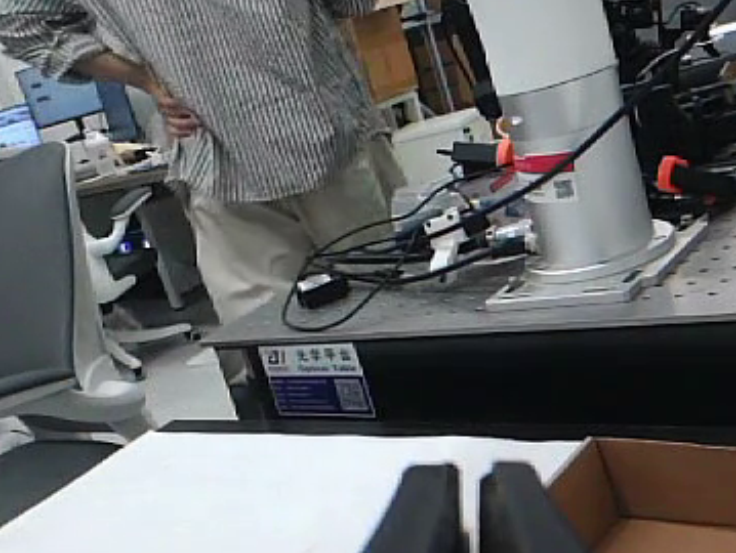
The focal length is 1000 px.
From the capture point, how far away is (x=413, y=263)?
960 mm

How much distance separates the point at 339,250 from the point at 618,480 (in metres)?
0.579

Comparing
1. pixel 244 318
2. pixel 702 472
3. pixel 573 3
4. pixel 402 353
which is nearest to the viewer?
pixel 702 472

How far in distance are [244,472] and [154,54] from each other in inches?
40.02

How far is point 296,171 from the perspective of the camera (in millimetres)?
1654

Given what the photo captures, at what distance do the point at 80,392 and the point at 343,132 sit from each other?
62.7 cm

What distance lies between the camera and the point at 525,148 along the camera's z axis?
775 mm

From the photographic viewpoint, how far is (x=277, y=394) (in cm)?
93.3

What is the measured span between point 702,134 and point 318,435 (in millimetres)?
548

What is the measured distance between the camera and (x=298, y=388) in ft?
3.002

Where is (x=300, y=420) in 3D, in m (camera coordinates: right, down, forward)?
(-0.060, 0.129, 0.902)

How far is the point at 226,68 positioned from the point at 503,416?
0.984m

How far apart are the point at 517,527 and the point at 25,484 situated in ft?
5.805

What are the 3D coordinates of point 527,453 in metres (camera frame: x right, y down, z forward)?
(0.106, 0.117, 0.655)

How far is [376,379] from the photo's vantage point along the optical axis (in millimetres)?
859

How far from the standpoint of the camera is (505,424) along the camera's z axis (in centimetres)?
72.8

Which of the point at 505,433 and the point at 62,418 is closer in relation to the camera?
the point at 505,433

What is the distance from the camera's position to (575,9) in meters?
0.716

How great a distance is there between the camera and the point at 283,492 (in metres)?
0.719

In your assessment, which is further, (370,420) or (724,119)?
(724,119)

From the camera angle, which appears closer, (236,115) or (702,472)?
(702,472)

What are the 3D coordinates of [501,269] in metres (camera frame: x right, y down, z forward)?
(0.119, -0.006, 0.887)

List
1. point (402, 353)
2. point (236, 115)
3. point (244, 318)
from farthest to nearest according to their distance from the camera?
point (236, 115) > point (244, 318) > point (402, 353)
